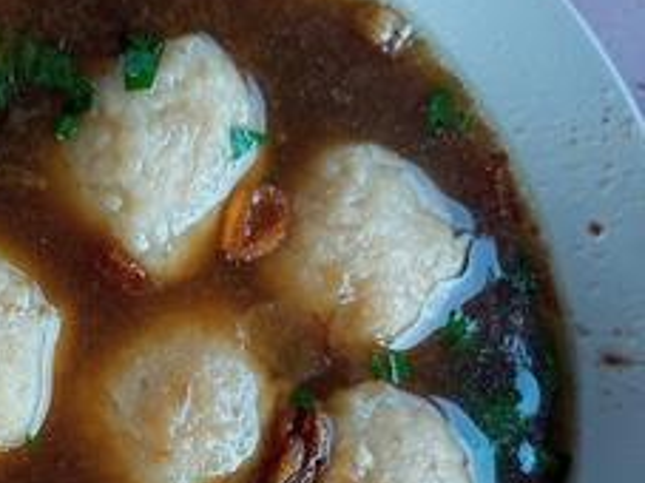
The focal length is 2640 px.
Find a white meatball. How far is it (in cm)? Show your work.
Position in the image: (163, 152)
Edges: (123, 245), (211, 38)
Size in pixels = √((211 - 123)² + (245 - 38)²) = 225 px
True size ≈ 3.4 cm
Depth = focal length × true size / size in pixels = 2640 × 3.4 / 225 = 39.9 cm
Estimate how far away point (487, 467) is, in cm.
41.6
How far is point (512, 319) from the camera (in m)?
0.42
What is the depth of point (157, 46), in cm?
39.9
